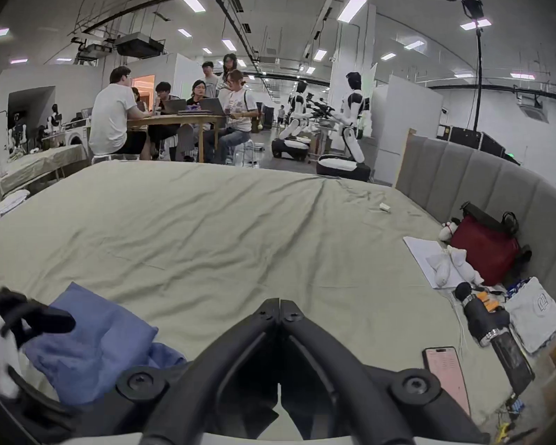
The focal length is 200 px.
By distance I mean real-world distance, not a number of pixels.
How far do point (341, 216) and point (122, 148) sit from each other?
1980mm

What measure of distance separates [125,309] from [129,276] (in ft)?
0.279

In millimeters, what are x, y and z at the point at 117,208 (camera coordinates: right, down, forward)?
(-514, -38, 501)

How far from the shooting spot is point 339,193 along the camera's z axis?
2.728ft

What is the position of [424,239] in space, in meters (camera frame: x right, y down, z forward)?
(0.482, 0.060, 0.541)

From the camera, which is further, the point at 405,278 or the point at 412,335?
the point at 405,278

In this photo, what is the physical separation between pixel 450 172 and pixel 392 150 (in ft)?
7.931

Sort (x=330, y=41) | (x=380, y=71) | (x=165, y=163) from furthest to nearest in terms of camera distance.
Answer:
(x=380, y=71), (x=330, y=41), (x=165, y=163)

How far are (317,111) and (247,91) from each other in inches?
38.66

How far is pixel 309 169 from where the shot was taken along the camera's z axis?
3.190m

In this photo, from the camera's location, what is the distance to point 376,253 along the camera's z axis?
45.8 centimetres

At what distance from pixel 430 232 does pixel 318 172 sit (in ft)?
6.935

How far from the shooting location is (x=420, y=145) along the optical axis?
2.646 ft

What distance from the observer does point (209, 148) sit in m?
2.202

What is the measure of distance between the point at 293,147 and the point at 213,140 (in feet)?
5.584

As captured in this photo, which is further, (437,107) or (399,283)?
(437,107)

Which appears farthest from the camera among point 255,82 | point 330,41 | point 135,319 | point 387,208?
point 255,82

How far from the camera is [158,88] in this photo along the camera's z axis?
6.711 ft

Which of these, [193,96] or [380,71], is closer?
[193,96]

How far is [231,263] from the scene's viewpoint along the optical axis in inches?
15.01

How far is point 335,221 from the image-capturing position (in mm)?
586

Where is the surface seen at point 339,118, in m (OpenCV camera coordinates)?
(0.712, -1.211, 2.035)

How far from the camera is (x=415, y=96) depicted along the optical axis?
2093 millimetres
